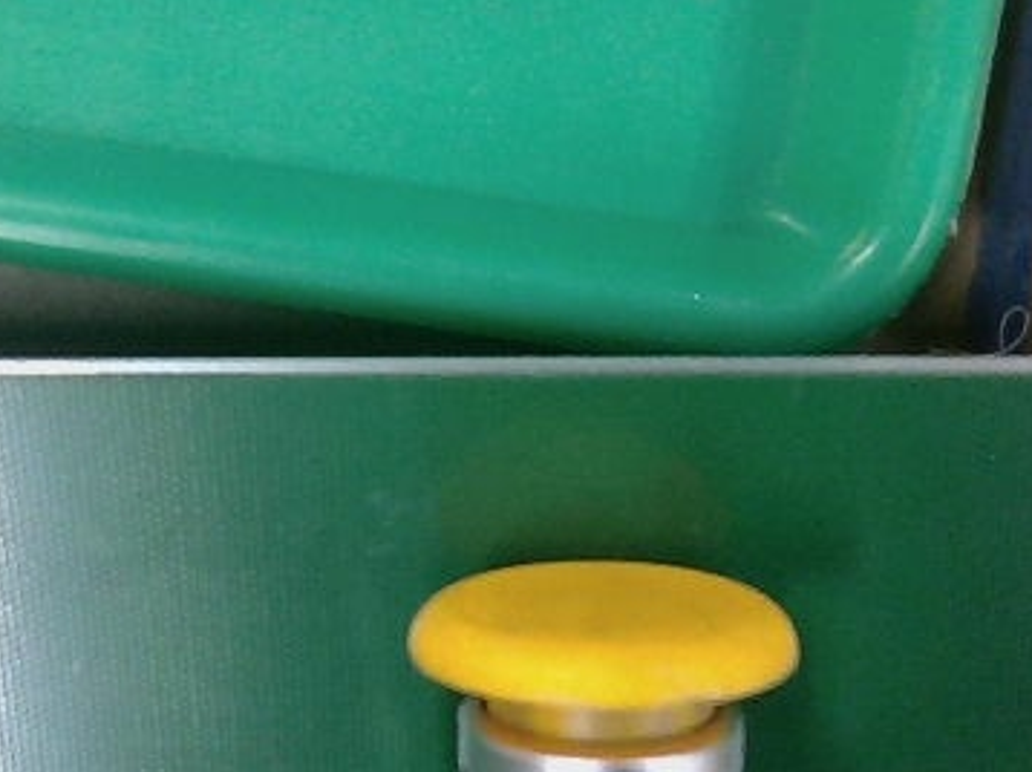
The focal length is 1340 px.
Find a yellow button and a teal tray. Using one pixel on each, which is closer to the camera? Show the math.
Yellow button: pixel (580, 652), depth ≈ 13.4 cm
Teal tray: pixel (592, 108), depth ≈ 20.9 cm
Depths: 13.4 < 20.9
Closer to the camera: yellow button
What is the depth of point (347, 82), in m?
0.208
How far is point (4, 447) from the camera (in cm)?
15.0
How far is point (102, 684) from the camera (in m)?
0.156
